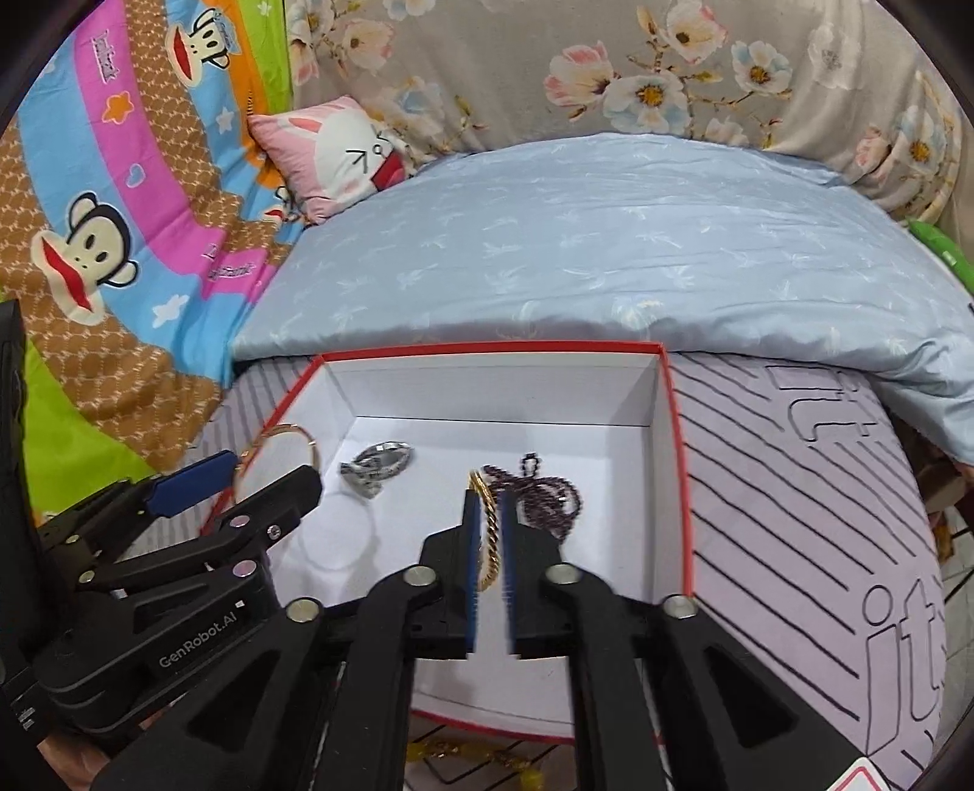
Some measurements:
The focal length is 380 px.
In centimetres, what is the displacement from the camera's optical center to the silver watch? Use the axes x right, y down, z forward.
[-7.3, 3.6, 23.8]

